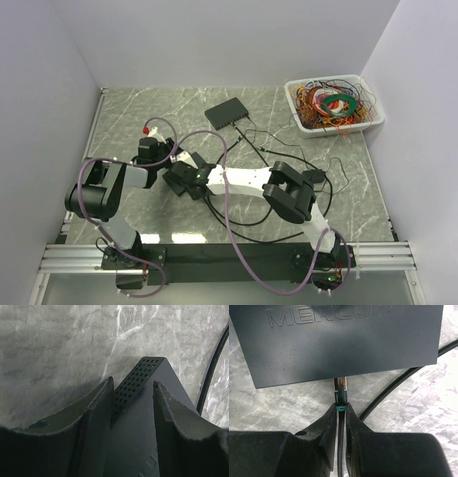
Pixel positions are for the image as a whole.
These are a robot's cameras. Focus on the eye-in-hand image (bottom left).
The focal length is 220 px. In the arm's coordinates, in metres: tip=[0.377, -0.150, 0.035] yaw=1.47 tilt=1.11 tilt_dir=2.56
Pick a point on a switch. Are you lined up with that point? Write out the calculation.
Switch: at (145, 385)
Spot straight below the gripper: (113, 382)
Error right in the picture ≈ 0.015 m
Error up in the picture ≈ -0.001 m
Picture right, in the arm's axes = (cos(yaw), sin(yaw)) = (cos(1.47), sin(1.47)) = (0.101, 0.995)
Picture up, in the arm's axes = (-sin(yaw), cos(yaw)) = (-0.995, 0.101)
Move = error right × picture right + error up × picture up = 0.015 × (0.101, 0.995) + (-0.001) × (-0.995, 0.101) = (0.003, 0.015) m
Goal = tip + move = (0.377, -0.150) + (0.003, 0.015) = (0.380, -0.135) m
Distance to move = √(0.003² + 0.015²) = 0.015 m
Lined up (within 0.02 m)? 0.015 < 0.02, so yes
